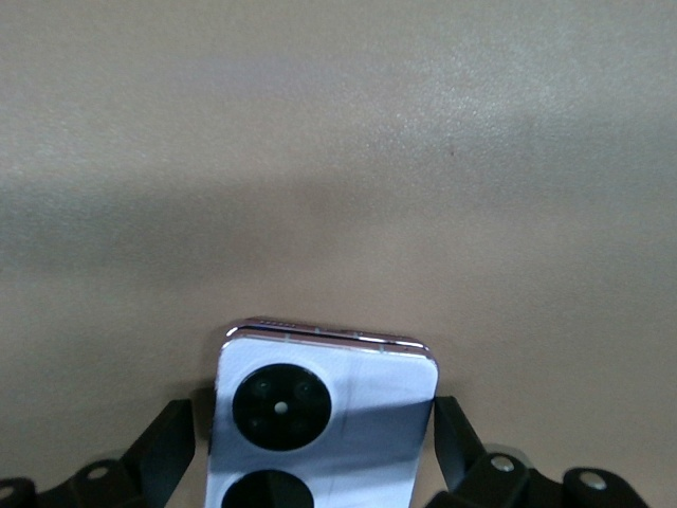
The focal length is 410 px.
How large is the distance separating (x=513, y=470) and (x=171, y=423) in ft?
0.334

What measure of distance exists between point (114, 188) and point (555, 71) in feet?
0.488

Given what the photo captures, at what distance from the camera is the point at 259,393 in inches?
5.11

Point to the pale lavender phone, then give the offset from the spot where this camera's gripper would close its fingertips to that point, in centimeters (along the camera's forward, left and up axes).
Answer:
(359, 376), offset (-3.1, -1.7, 2.1)

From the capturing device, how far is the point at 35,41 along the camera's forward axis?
0.120 m

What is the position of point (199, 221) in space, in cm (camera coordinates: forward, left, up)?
(13.5, 4.7, 1.1)

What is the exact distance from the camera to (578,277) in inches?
5.93

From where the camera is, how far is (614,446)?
6.62 inches

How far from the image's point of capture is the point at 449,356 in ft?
0.501

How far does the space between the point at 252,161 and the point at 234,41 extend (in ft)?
0.118

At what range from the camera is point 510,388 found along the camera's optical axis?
6.23 inches

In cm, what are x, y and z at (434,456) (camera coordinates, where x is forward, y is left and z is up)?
(16.0, -3.7, -7.9)

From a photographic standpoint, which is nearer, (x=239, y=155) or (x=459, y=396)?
(x=239, y=155)

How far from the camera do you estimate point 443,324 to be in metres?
0.150

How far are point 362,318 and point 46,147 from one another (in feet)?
0.379

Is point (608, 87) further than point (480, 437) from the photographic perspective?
No

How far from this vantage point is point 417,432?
14.0 cm
